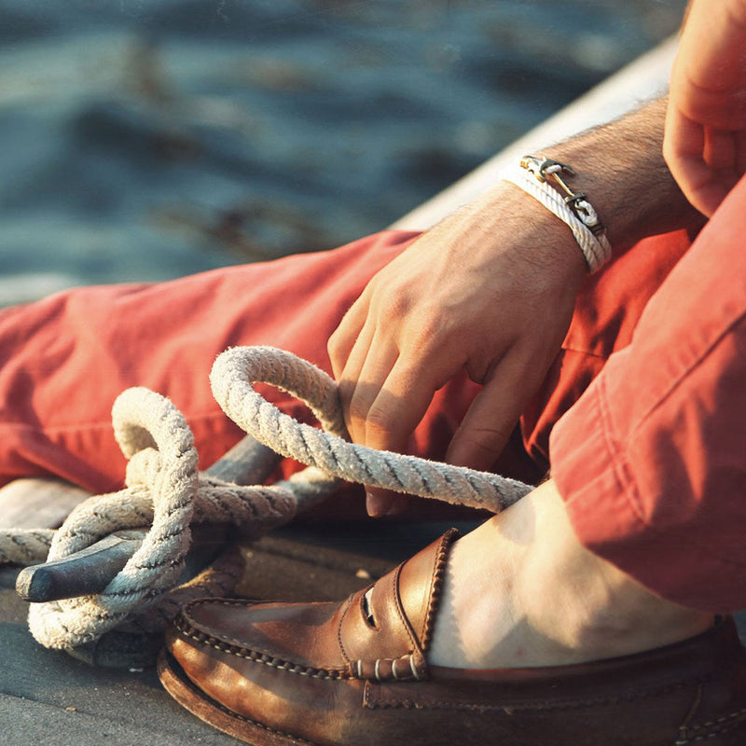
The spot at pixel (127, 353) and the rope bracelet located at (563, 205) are 27cm apart.
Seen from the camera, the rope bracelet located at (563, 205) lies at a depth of 76cm.
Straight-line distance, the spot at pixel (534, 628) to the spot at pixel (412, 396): 13cm.
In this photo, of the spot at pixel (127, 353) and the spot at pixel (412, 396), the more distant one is the spot at pixel (127, 353).
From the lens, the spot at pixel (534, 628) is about 64cm away.
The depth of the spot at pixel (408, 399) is 71cm.
